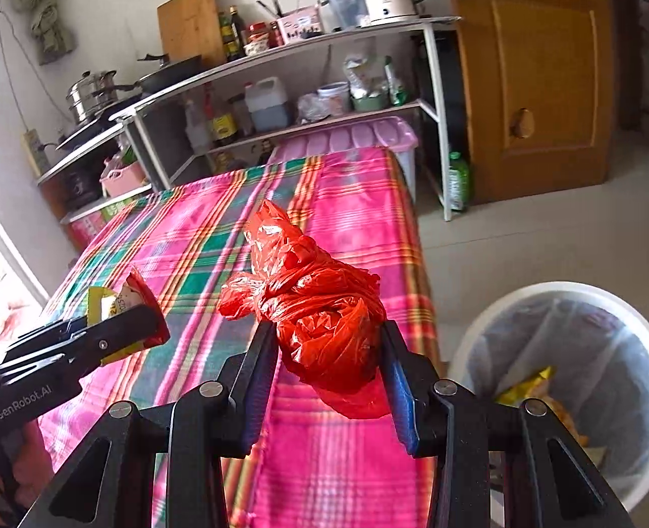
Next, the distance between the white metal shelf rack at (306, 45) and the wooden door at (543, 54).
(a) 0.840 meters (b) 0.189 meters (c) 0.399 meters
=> a
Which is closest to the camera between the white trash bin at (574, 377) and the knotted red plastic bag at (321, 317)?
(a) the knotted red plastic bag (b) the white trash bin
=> a
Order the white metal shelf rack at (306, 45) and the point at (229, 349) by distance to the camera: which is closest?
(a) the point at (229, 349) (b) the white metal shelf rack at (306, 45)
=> a
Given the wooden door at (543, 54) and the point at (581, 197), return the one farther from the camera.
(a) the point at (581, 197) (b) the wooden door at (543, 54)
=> a
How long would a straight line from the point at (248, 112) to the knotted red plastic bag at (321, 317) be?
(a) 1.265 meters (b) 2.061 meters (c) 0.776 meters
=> a
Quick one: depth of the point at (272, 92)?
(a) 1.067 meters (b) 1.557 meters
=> a
